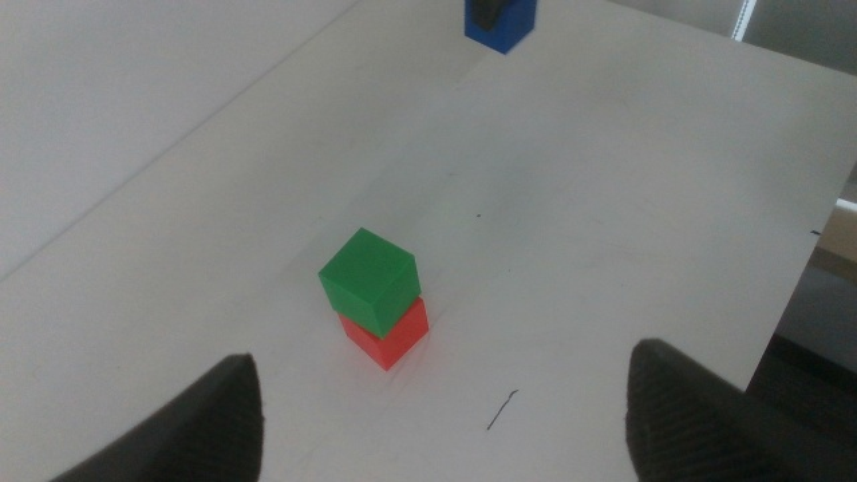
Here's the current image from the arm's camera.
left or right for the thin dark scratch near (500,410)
Right.
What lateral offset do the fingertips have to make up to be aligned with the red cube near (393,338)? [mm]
31 mm left.
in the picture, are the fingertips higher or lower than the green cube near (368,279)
Lower.
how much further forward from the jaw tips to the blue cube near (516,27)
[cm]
41.1 cm.
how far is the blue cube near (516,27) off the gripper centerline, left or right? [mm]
66 mm right.
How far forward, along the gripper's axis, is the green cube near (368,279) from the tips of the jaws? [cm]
28.2 cm.
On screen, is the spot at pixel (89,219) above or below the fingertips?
Above.
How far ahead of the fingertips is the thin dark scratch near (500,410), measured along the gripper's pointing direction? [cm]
29.1 cm.
